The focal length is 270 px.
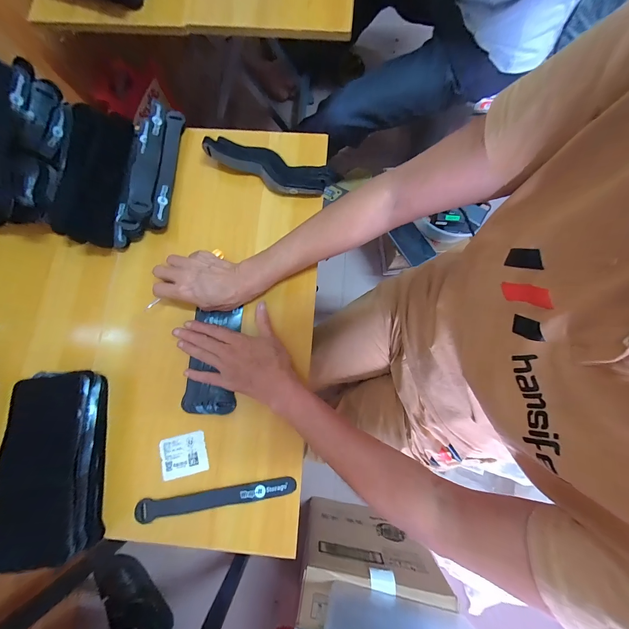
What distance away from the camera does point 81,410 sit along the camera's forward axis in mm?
342

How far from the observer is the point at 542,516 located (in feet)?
0.658

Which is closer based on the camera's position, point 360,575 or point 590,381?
point 590,381

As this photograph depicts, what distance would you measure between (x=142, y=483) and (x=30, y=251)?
15.24 inches

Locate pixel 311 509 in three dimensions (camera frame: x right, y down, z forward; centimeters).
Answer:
(-0.9, 51.0, 71.9)

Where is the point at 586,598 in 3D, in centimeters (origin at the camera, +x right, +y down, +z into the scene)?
(16.1, 16.8, 16.2)

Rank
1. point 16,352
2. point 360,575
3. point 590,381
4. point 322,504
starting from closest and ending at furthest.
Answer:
point 590,381 → point 16,352 → point 360,575 → point 322,504

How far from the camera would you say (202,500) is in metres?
0.338

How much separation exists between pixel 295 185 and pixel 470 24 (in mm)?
575

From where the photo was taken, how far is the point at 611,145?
6.01 inches

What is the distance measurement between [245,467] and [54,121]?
0.565 metres

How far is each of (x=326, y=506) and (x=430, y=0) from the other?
1.360 meters

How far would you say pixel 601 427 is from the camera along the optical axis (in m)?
0.169

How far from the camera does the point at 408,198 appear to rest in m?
0.283

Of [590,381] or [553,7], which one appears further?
[553,7]

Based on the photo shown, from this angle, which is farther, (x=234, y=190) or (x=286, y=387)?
(x=234, y=190)

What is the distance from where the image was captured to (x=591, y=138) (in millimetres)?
158

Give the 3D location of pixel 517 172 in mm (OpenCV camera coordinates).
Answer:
(156, -109, 211)

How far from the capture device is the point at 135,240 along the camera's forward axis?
1.343 ft

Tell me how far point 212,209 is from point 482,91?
71.0 centimetres

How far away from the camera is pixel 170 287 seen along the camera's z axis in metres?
0.342

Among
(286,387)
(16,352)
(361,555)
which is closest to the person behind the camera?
(286,387)

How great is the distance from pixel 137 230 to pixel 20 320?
0.218 meters
